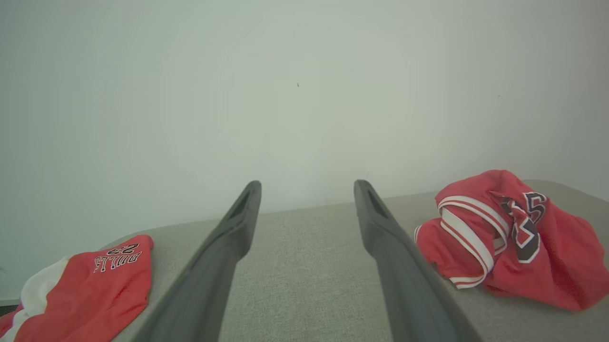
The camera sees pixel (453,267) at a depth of 29 cm.
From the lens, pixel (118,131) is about 53 cm away.
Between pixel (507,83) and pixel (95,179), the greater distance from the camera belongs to pixel (507,83).
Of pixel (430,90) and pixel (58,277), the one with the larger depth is pixel (430,90).
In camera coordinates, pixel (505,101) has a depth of 66 cm.
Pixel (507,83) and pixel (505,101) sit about 5 cm from each other.
